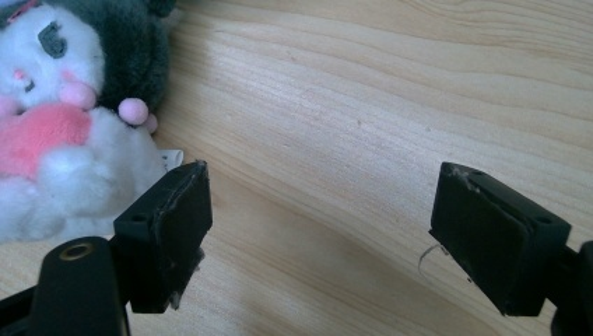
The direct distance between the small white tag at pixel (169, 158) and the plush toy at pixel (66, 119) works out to 4.2 centimeters.
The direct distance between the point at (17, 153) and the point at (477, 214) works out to 13.0 centimeters.
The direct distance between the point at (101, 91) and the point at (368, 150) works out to 10.9 centimeters.
